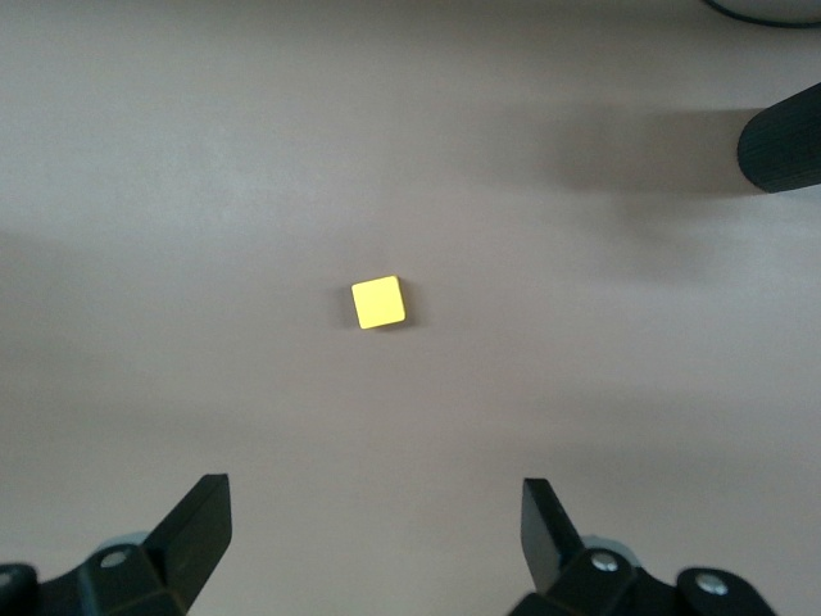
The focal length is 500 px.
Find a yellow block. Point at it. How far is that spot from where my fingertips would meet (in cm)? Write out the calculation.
Where the fingertips would meet: pixel (380, 490), depth ≈ 16.4 cm
Yellow block: pixel (377, 298), depth ≈ 53.9 cm
Ahead = object depth − fingertip depth = 53.9 − 16.4 = 37.5 cm
Right of the fingertips ≈ -2.8 cm
Down from the fingertips ≈ -7.2 cm
Straight-line distance = √(ahead² + right² + down²) = √(37.5² + (-2.8)² + (-7.2)²) = 38.3 cm
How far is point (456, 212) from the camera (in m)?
0.578
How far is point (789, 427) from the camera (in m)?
0.585
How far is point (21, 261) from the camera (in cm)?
60.0
